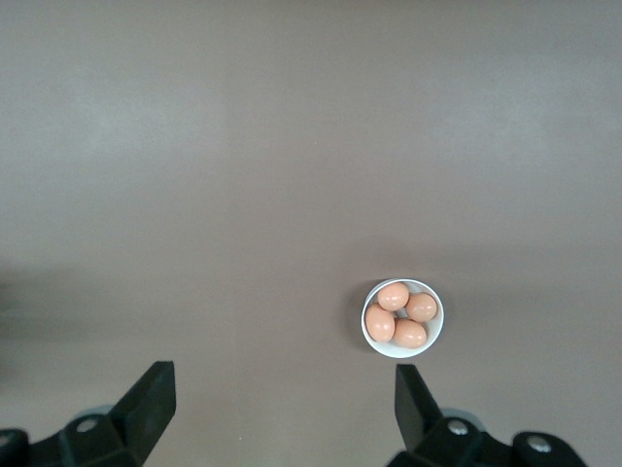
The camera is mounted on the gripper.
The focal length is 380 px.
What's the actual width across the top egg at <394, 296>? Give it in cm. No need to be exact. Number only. 4
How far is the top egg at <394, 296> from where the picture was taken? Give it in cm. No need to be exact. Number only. 52
